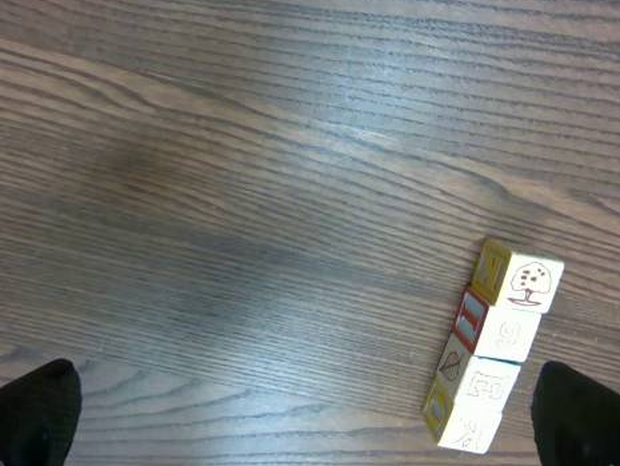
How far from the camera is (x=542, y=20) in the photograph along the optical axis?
0.222 meters

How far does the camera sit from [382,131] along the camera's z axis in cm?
22.9

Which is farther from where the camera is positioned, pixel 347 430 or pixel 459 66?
pixel 347 430

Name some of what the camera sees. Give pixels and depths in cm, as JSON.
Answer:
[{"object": "blocks", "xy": [492, 345], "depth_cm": 23.4}]

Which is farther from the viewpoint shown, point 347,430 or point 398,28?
point 347,430

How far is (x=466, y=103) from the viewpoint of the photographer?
229mm

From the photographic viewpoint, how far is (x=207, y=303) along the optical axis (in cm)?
24.5

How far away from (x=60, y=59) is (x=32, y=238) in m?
0.093

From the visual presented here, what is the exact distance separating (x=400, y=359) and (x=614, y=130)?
0.177 meters

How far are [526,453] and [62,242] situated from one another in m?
0.321

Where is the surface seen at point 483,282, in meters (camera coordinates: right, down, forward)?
(0.096, 0.027, 0.242)

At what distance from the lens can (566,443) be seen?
0.261ft

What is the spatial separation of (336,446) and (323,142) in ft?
0.629

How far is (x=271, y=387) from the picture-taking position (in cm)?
26.2

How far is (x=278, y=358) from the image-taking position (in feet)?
0.845

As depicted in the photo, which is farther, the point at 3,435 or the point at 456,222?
the point at 456,222

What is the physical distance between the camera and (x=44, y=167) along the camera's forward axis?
217 millimetres

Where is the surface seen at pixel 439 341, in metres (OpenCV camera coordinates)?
(0.078, 0.066, 0.265)
